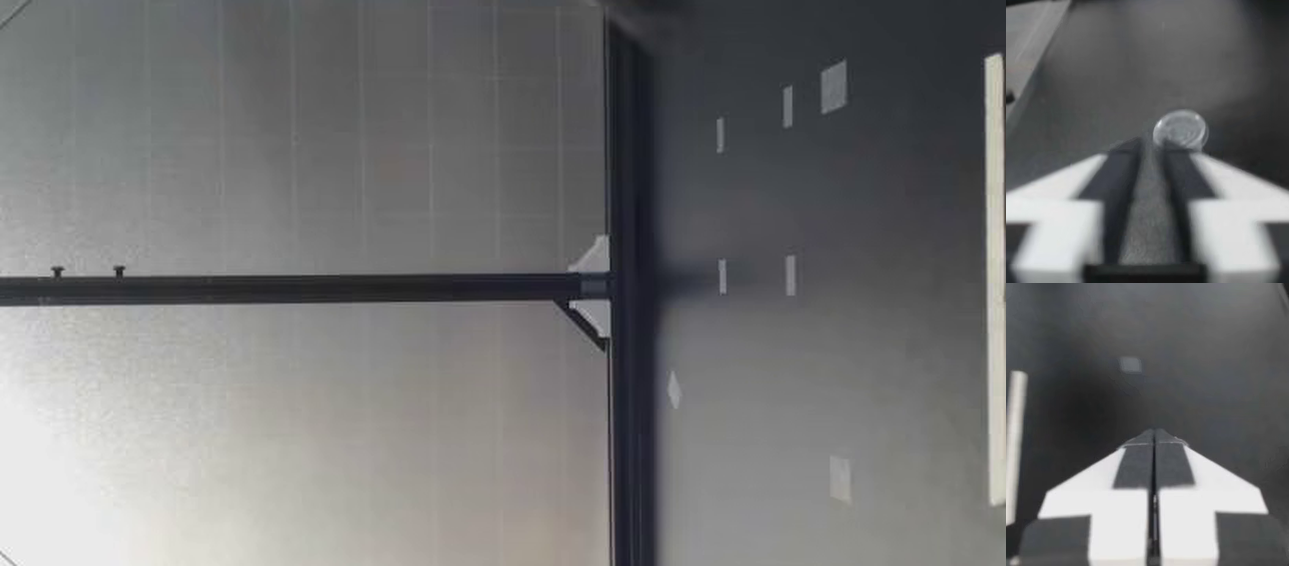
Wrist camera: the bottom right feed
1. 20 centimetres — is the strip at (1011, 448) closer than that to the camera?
No
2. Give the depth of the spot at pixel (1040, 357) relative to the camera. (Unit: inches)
13.9 inches
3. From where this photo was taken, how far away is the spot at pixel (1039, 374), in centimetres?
34.4 centimetres
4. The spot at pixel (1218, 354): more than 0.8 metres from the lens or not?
No
